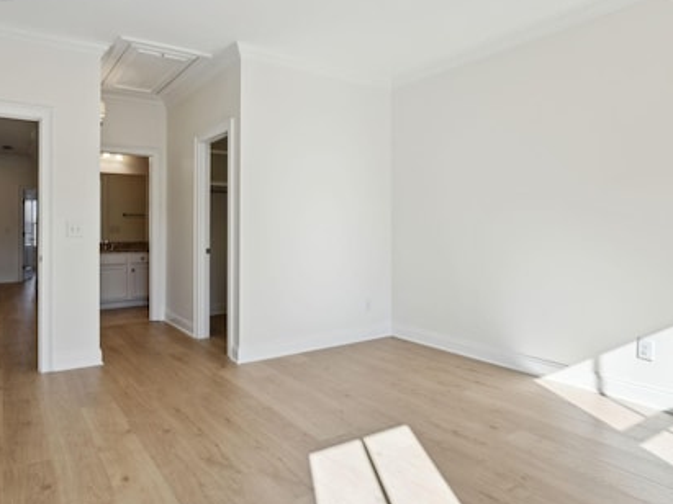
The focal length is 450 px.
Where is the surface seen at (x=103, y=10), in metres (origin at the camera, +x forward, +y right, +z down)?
(2.94, -1.63, -1.70)

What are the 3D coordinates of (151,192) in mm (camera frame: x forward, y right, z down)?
(5272, -2269, -732)

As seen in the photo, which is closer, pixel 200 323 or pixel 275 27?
pixel 275 27

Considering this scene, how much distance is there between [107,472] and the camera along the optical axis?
2106 millimetres

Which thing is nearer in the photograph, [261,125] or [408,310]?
[261,125]

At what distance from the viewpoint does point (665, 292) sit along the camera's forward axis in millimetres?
3166

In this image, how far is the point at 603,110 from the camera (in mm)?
3372

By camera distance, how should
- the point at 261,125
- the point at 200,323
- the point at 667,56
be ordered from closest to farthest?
the point at 667,56 → the point at 261,125 → the point at 200,323

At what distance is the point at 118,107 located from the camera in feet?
16.3

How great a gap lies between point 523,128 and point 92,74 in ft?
11.7

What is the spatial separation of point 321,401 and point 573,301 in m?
1.99

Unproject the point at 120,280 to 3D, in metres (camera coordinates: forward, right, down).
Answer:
(6.28, -3.16, 0.41)

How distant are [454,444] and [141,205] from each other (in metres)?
7.30

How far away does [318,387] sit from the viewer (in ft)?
11.2

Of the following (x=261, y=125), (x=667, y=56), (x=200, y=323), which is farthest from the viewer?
(x=200, y=323)

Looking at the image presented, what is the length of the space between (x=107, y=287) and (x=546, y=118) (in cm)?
567

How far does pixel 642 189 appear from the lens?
10.6 feet

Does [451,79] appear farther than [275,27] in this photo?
Yes

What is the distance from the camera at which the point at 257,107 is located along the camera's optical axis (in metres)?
3.86

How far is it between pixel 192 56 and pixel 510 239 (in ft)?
10.3

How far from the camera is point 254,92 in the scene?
3837 mm

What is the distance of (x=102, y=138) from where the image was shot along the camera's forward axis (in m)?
4.94

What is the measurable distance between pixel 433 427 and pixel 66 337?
2.88 meters
